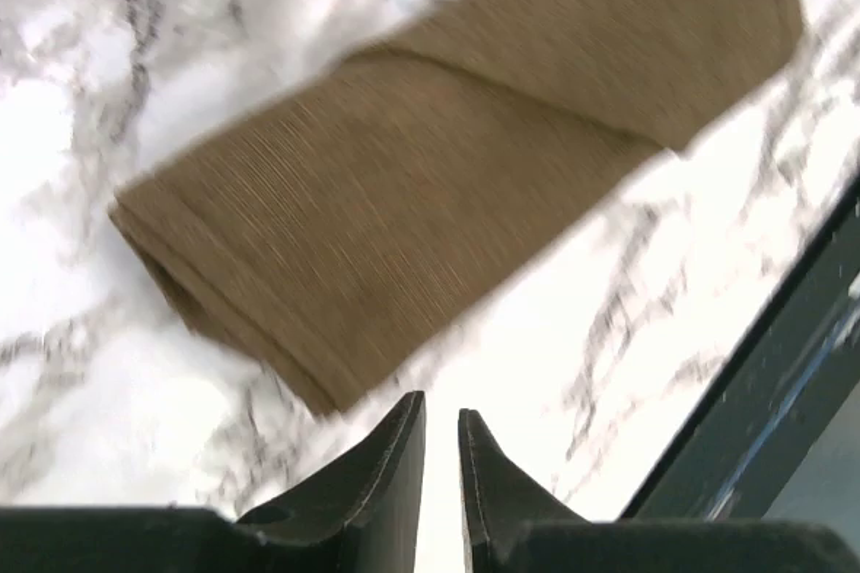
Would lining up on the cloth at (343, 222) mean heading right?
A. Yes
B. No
B
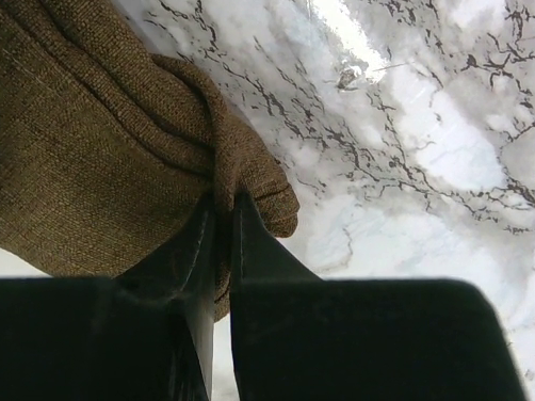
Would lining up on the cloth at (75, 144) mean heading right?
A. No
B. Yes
A
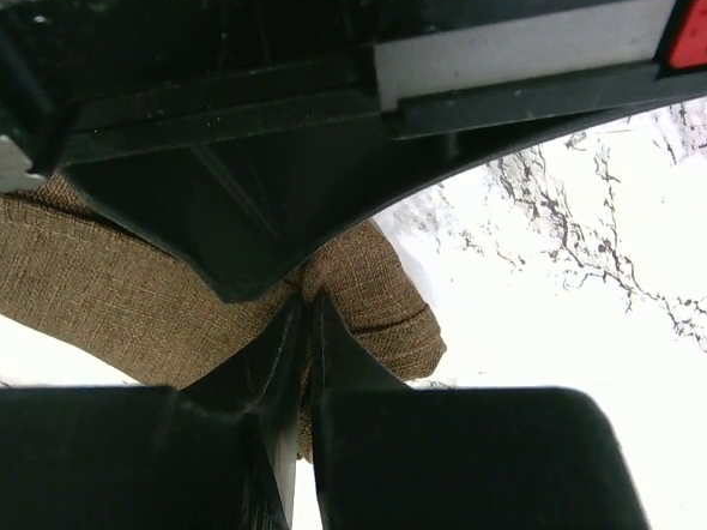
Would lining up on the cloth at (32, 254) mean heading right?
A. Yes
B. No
B
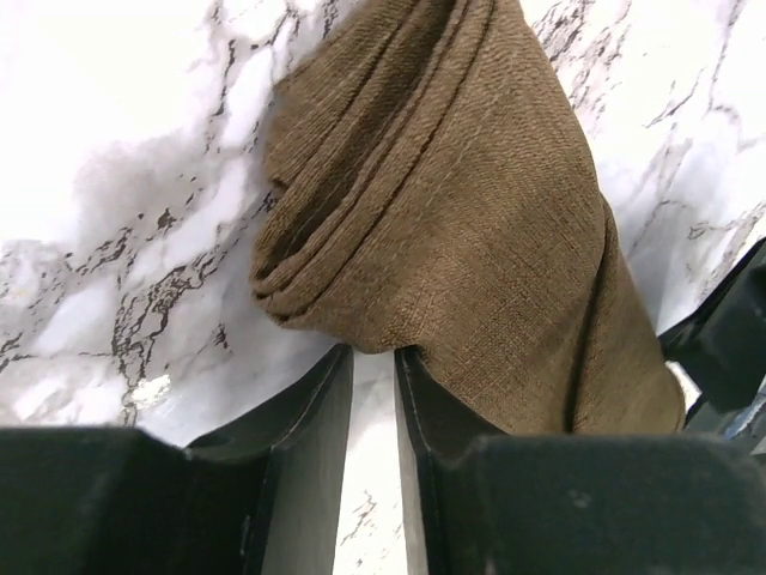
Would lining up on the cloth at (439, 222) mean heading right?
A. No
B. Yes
B
